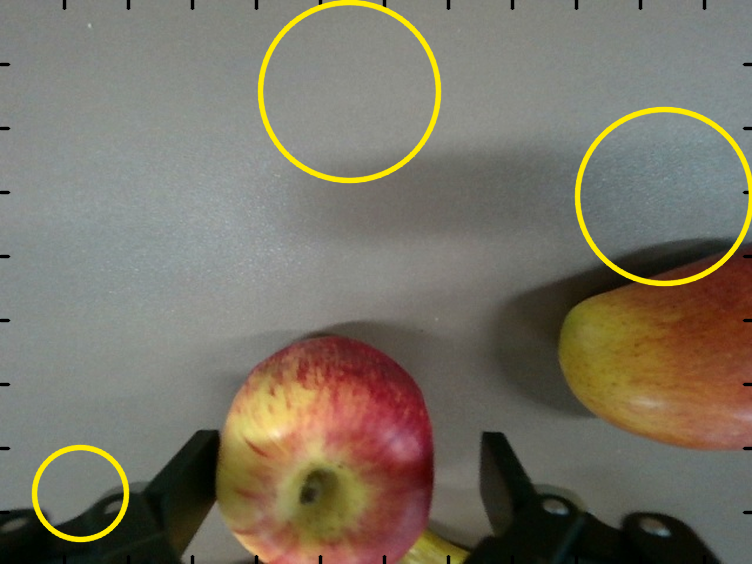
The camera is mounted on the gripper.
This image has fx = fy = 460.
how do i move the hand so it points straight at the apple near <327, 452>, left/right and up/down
4 mm left and 19 mm up
